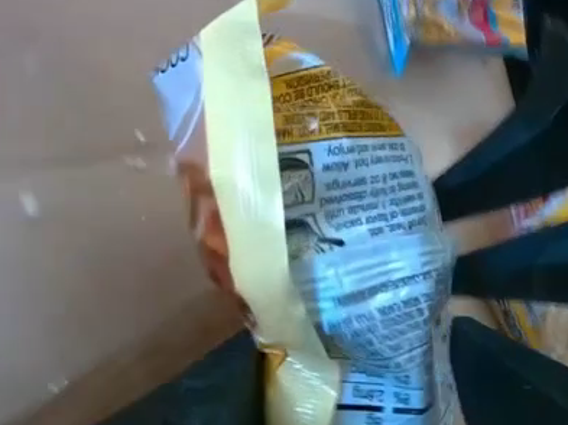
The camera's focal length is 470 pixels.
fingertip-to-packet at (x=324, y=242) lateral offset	Left by 0.010 meters
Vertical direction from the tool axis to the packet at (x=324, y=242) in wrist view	Up
